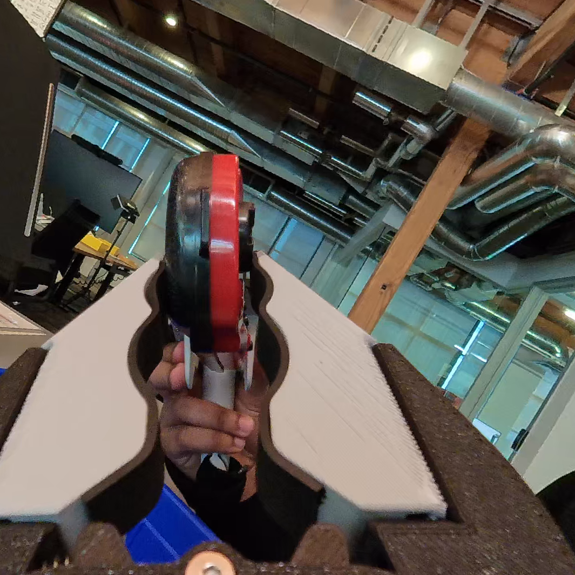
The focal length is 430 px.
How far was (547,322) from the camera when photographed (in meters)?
4.94

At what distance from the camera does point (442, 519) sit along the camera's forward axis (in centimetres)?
6.7

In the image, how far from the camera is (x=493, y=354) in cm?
431.1

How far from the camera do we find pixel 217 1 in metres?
2.92

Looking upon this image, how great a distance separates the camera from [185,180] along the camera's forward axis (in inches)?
4.71

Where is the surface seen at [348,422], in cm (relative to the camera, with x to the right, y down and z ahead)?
(1.0, 2.4, 7.9)

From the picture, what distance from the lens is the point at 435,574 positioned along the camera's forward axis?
0.06 metres

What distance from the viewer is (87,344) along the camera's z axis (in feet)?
0.29

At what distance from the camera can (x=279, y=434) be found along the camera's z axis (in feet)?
0.24

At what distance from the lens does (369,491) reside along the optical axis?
0.223ft
